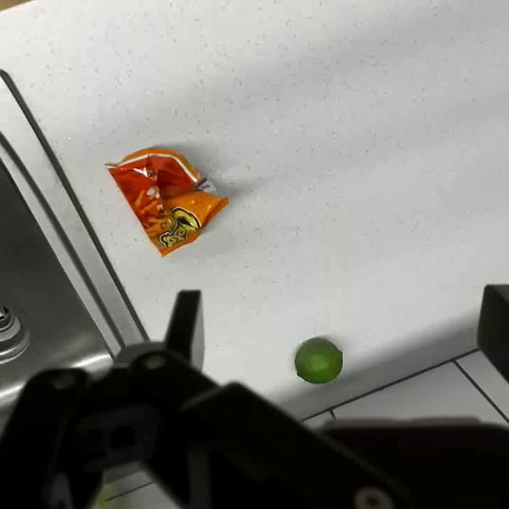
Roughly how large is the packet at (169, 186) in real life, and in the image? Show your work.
True size ~ 10.4 cm
Edge pixels: (146, 148), (198, 235)
Size in the image = sqrt((198 - 146)**2 + (235 - 148)**2) = 101 px
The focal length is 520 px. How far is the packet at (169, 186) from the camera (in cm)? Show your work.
Depth = focal length * true size / size in the image = 520 * 10.4 / 101 = 53.5 cm
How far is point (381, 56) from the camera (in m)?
0.555
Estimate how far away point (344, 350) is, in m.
0.730
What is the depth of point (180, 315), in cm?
14.1
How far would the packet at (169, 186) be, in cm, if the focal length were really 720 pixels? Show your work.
Depth = focal length * true size / size in the image = 720 * 10.4 / 101 = 74.1 cm
